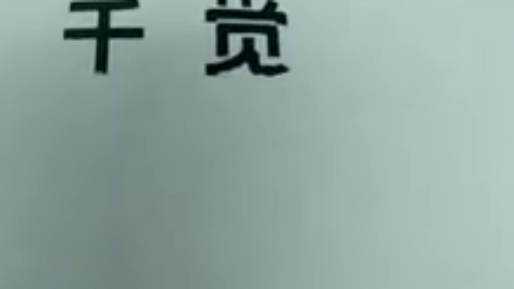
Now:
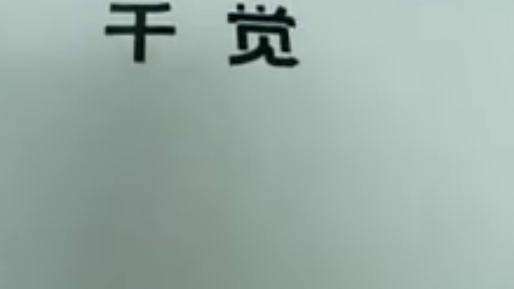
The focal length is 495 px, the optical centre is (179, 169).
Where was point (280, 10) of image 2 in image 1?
moved
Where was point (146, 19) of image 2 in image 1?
moved
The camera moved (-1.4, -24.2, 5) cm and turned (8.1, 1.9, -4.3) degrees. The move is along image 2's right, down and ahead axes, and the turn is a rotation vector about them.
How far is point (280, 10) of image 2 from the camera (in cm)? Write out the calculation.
Same point in image 1: it moved, so can't triangulate
Depth by eye ≈ 8.9 cm
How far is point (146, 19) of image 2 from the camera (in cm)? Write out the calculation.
Same point in image 1: it moved, so can't triangulate
Depth by eye ≈ 8.8 cm
